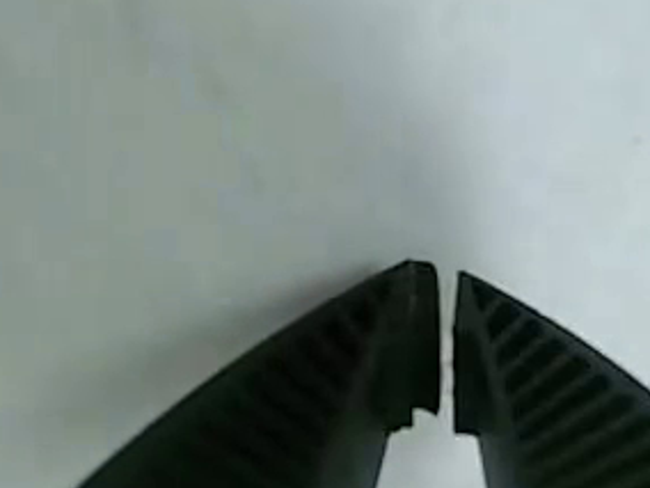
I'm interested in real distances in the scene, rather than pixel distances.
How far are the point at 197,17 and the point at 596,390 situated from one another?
61mm

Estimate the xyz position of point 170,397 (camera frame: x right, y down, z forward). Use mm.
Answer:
(-18, 18, 129)

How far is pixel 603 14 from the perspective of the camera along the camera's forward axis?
0.118 m

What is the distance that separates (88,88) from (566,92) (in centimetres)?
5.5

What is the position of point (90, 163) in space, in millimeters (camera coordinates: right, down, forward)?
(-27, -9, 124)

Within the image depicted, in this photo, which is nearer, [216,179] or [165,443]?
[165,443]

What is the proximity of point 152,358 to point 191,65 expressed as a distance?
0.114ft

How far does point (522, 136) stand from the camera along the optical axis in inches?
4.78

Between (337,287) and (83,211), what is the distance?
3.0cm

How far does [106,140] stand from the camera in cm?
12.4

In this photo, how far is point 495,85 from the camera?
120mm

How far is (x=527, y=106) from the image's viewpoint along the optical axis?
0.396 feet

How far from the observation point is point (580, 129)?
0.121m

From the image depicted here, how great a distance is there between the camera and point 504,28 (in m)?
0.119

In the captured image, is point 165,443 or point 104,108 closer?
point 165,443

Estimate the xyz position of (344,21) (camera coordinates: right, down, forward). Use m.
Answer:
(0.002, -0.026, 0.120)

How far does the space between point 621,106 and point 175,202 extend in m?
0.054

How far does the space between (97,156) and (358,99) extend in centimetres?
3.0

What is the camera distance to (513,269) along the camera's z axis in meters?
0.125

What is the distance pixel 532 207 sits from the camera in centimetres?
12.3

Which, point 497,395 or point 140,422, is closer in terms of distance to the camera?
point 497,395
